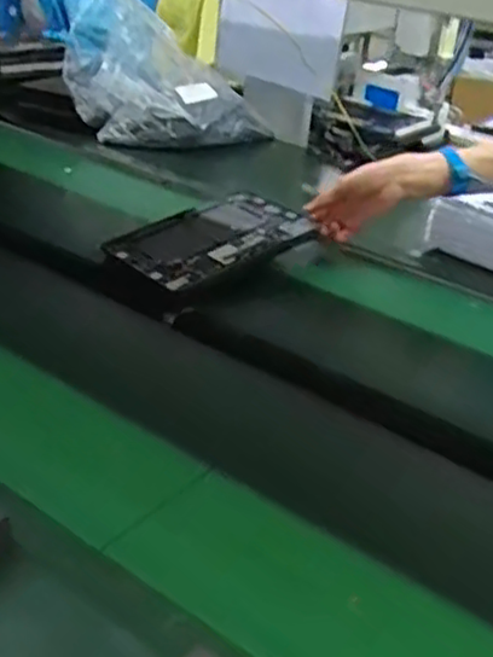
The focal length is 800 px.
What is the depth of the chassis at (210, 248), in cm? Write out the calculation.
Edge pixels: (126, 279), (298, 211)
True span ≈ 24.2 cm
Span in pixels = √((298 - 126)² + (279 - 211)²) = 185 px
Depth = focal length × true span / span in pixels = 800 × 24.2 / 185 = 104.6 cm
